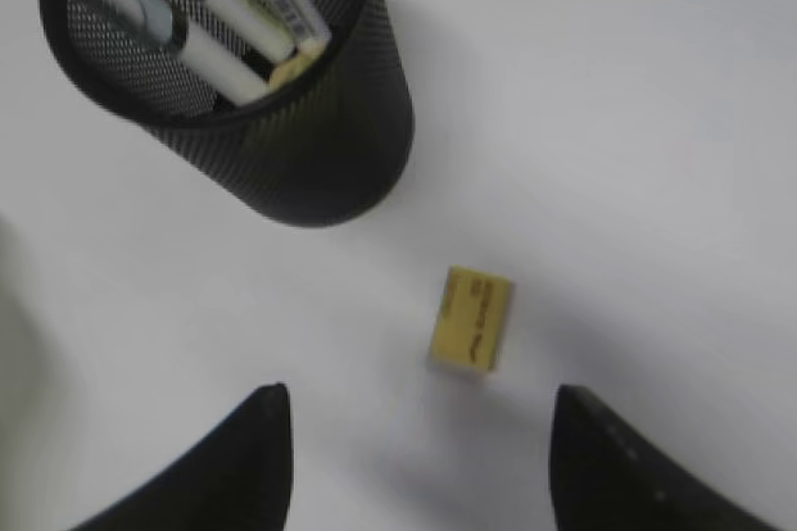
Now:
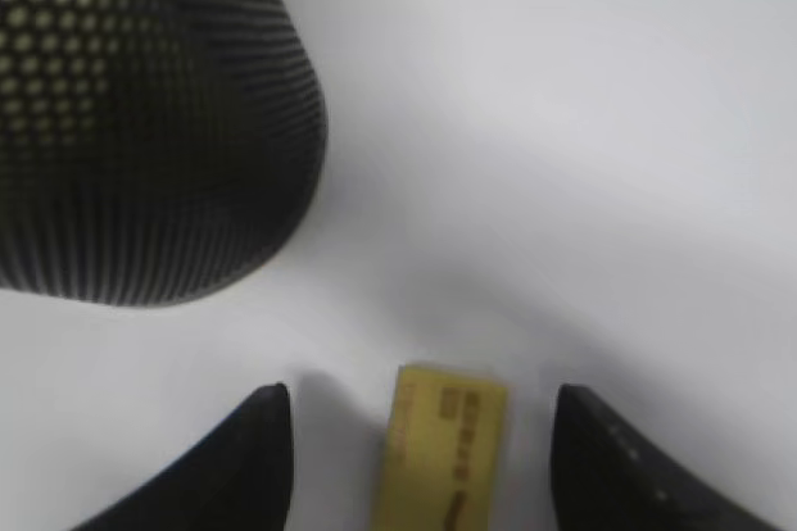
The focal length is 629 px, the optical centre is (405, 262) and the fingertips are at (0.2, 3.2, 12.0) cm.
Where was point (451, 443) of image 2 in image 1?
[475, 308]
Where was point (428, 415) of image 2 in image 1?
[464, 292]
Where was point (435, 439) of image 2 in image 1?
[467, 305]
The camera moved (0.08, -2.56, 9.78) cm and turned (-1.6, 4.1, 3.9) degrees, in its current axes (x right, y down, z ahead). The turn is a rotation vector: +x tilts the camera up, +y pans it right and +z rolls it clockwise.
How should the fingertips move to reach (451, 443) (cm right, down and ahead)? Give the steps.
Same point in image 1: (475, 308)
Lens distortion: small
Without the rotation = (475, 308) rotated by (1.6, -4.1, -3.9) degrees = (432, 287)
Disparity in y = 287 - 443 = -156 px
Pixels from centre = 287 - 262 = 25 px
Depth = (focal length × move down - pixels from centre × move ahead) / disparity = (629 × (-2.56) - 25 × 9.78) / (-156) = (-1610.24 - 244.5) / (-156) = -1854.74 / (-156) = 11.9 cm
Right of the camera = (x - centre x) × depth / focal length = (451 - 405) × 11.9 / 629 = 0.9 cm
Down from the camera = (y - centre y) × depth / focal length = (443 - 262) × 11.9 / 629 = 3.4 cm
From the fingertips = (right, down, depth) - fingertips = (0.9, 3.4, 11.9) - (0.2, 3.2, 12.0) = (0.7, 0.2, -0.1) cm
If I closed now, would that point be between the fingertips? yes
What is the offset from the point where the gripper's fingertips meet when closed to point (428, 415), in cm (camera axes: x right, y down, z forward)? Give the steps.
Same point in image 1: (464, 292)
Lens distortion: small
Without the rotation = (464, 292) rotated by (1.6, -4.1, -3.9) degrees = (420, 272)
Disparity in y = 272 - 415 = -143 px
Pixels from centre = 272 - 262 = 10 px
Depth = (focal length × move down - pixels from centre × move ahead) / disparity = (629 × (-2.56) - 10 × 9.78) / (-143) = (-1610.24 - 97.8) / (-143) = -1708.04 / (-143) = 11.9 cm
Right of the camera = (x - centre x) × depth / focal length = (428 - 405) × 11.9 / 629 = 0.4 cm
Down from the camera = (y - centre y) × depth / focal length = (415 - 262) × 11.9 / 629 = 2.9 cm
From the fingertips = (right, down, depth) - fingertips = (0.4, 2.9, 11.9) - (0.2, 3.2, 12.0) = (0.2, -0.3, -0.1) cm
If I closed now, would that point be between the fingertips? yes
